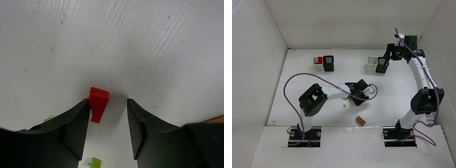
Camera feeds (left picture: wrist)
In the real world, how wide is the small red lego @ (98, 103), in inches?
0.7 in.
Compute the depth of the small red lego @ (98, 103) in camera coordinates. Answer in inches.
5.3 in.
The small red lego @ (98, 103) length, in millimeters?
36 mm.
